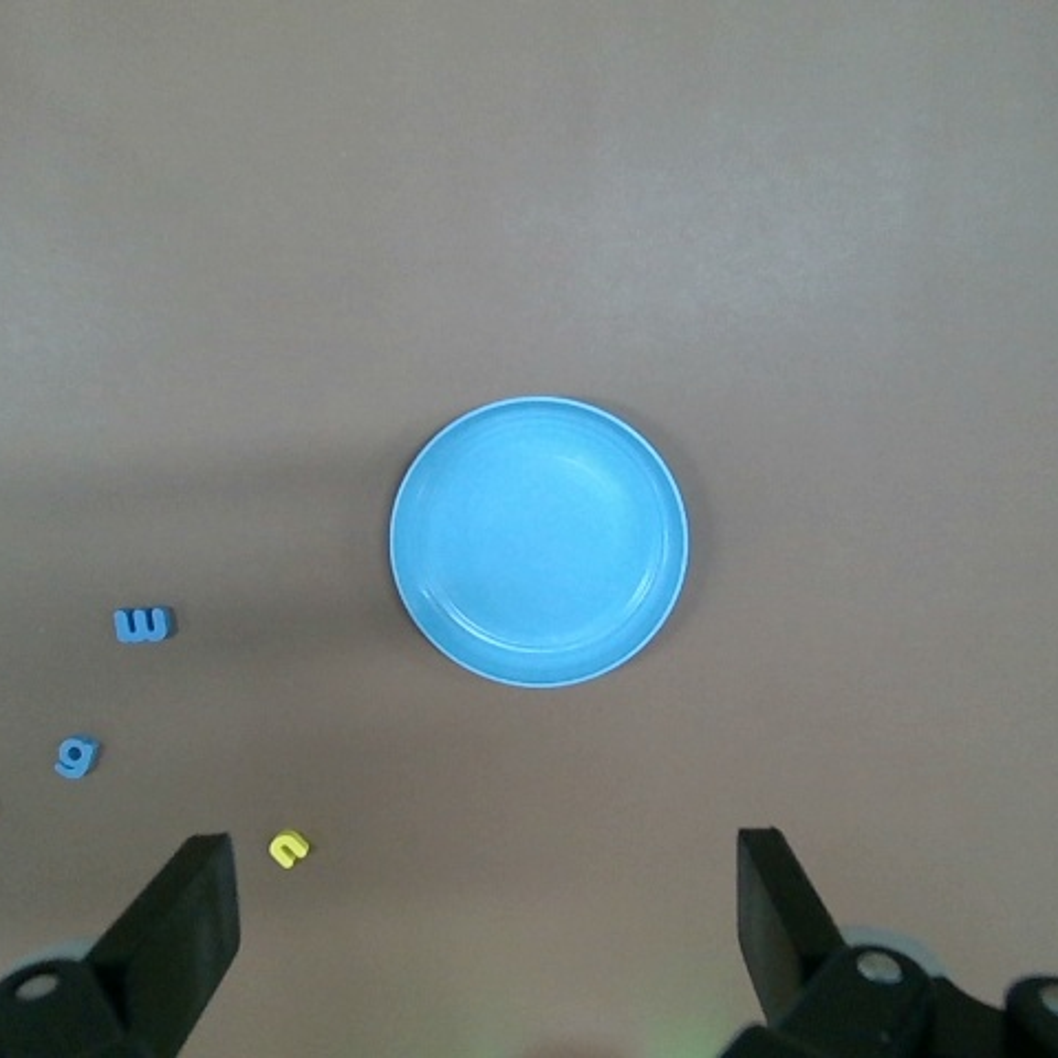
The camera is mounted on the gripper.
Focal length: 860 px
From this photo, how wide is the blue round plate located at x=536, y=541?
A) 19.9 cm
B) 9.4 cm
A
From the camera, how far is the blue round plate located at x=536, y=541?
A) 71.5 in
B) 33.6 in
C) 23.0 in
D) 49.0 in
C
